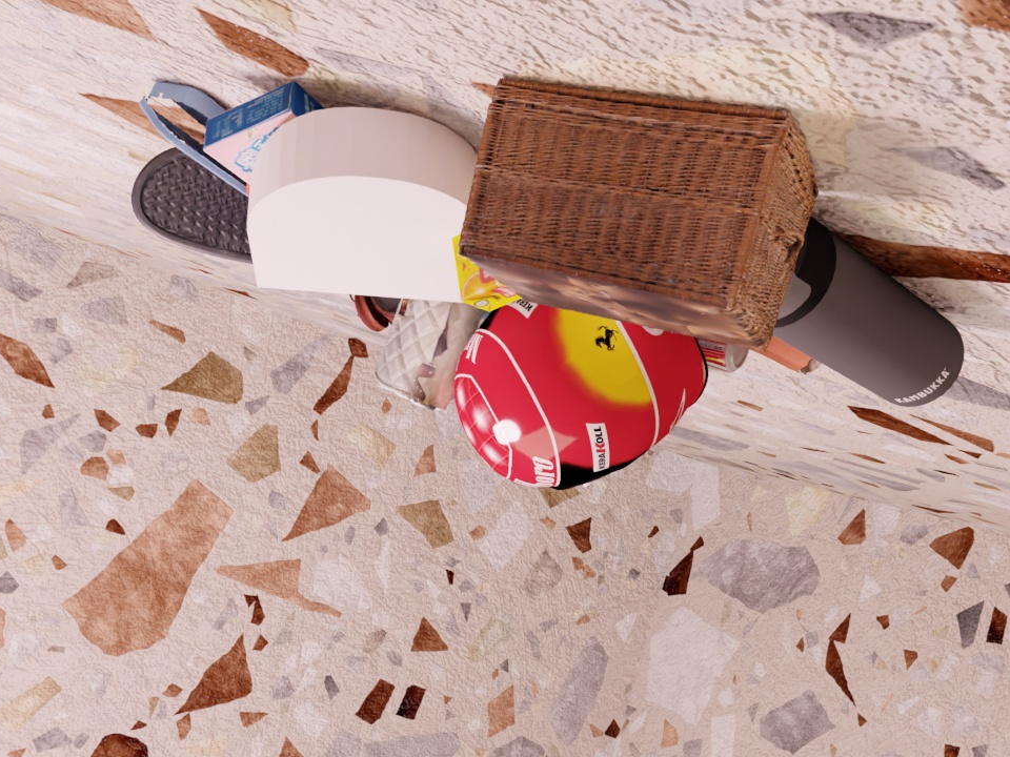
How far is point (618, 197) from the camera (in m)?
0.537
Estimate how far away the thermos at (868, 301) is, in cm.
71.8
